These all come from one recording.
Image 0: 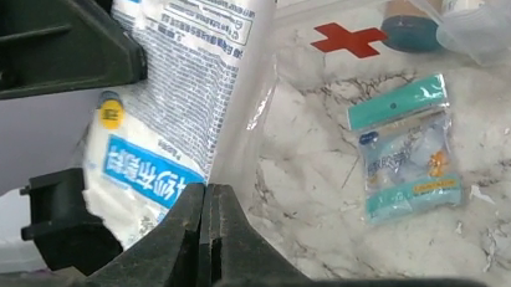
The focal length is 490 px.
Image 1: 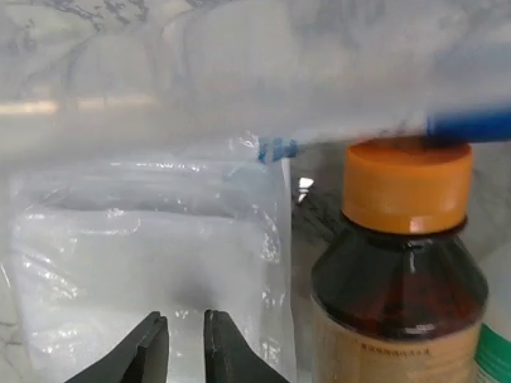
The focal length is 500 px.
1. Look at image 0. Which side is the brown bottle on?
Right.
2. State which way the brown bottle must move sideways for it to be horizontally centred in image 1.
Left.
